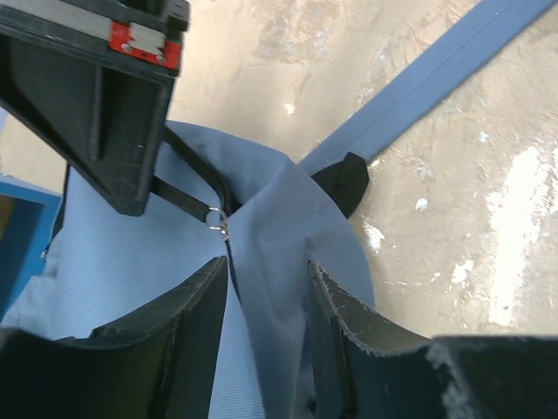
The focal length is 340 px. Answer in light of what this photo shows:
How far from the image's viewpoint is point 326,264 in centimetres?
21.1

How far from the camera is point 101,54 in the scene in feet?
0.346

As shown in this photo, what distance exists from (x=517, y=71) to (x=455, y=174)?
9.6cm

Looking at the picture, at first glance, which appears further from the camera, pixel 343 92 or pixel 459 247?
pixel 343 92

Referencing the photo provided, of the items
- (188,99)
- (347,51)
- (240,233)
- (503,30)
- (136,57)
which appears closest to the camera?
(136,57)

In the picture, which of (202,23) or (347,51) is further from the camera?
(202,23)

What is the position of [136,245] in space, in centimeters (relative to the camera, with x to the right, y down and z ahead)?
(-8.6, 1.9, 19.7)

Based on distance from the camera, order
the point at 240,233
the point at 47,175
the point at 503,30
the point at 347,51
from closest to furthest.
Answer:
1. the point at 240,233
2. the point at 503,30
3. the point at 347,51
4. the point at 47,175

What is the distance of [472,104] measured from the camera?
27.4 centimetres

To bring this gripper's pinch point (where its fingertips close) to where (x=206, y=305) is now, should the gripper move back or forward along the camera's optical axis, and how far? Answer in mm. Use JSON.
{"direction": "back", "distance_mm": 45}

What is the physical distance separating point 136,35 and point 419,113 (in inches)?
9.58

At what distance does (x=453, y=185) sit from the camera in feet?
0.873

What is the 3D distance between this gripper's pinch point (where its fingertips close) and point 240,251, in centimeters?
2.2

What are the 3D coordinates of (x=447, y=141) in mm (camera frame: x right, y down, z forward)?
(132, -57, 274)

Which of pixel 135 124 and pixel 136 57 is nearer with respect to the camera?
pixel 136 57

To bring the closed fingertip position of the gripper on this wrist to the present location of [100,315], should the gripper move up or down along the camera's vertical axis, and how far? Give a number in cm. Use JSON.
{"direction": "down", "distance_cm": 3.3}

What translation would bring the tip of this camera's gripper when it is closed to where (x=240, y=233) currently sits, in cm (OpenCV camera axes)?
(-1.4, -1.4, 2.1)

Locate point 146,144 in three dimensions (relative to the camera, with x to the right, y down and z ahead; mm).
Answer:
(-58, -29, 143)

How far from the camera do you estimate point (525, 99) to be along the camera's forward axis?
26.0 centimetres

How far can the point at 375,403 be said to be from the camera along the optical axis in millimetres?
52

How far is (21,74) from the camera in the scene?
11.9cm

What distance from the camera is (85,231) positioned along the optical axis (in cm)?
19.7

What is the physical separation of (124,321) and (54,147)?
0.095m

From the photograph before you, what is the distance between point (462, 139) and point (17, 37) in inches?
11.05

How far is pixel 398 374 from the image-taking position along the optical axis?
42 mm

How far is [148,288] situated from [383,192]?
19.4cm

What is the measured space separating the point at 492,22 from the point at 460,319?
0.242m
